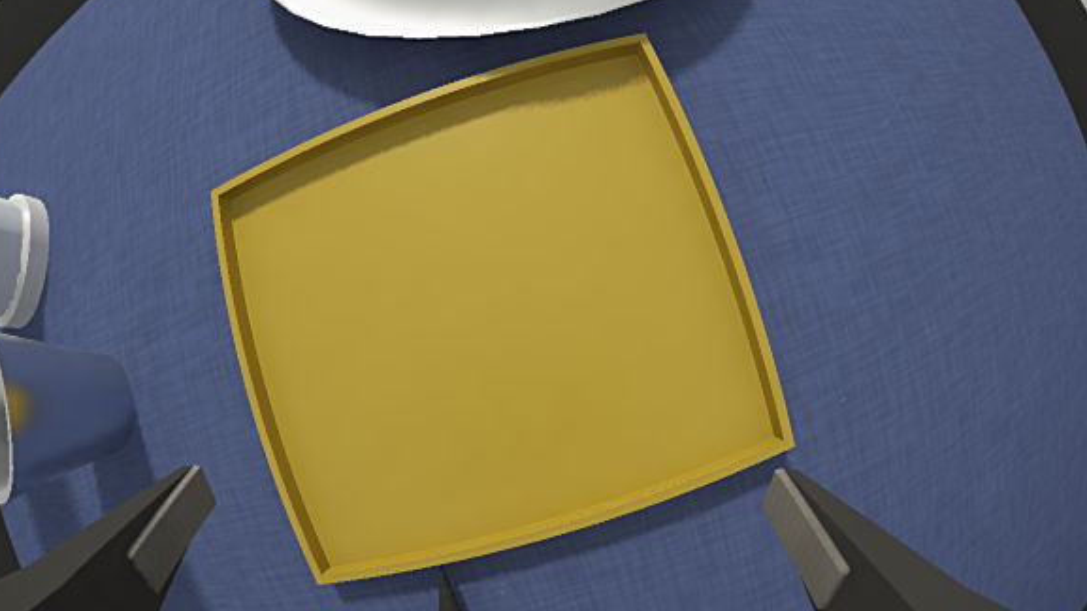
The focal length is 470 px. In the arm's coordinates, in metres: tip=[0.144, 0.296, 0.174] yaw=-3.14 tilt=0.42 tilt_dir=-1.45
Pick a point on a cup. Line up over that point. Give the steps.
Cup: at (55, 410)
Where the gripper would land: (514, 419)
Gap right in the picture ≈ -0.190 m
Gap up in the picture ≈ -0.002 m
Picture right, in the arm's axes = (cos(yaw), sin(yaw)) = (cos(-3.14), sin(-3.14)) = (-1.000, -0.002)
Picture up, in the arm's axes = (-sin(yaw), cos(yaw)) = (0.002, -1.000)
Move = gap right × picture right + gap up × picture up = -0.190 × (-1.000, -0.002) + (-0.002) × (0.002, -1.000) = (0.190, 0.002) m
New position = tip + move = (0.144, 0.296) + (0.190, 0.002) = (0.334, 0.298) m
Length of the move = √(0.190² + 0.002²) = 0.190 m
Lined up before moving (within 0.02 m)? 0.190 ≥ 0.02, so no
